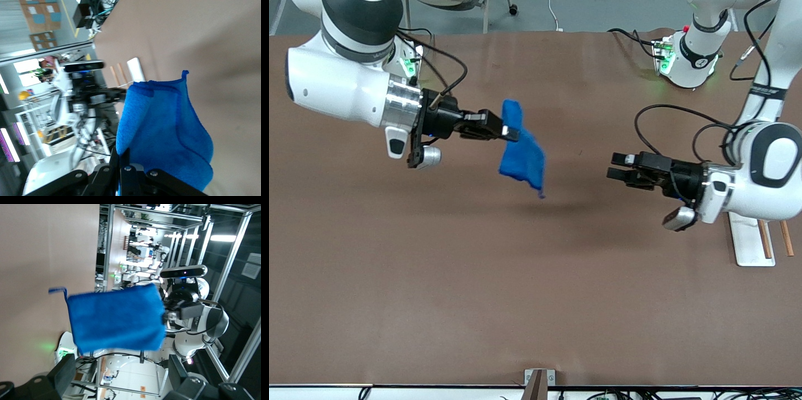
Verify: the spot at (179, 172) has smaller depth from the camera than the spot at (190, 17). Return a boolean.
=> True
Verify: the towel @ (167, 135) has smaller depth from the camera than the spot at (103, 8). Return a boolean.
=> True
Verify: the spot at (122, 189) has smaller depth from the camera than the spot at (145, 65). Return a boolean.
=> True
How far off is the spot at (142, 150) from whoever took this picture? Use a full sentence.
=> The camera is separated from the spot at (142, 150) by 16.2 centimeters.
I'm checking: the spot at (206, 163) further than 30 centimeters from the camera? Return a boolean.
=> False
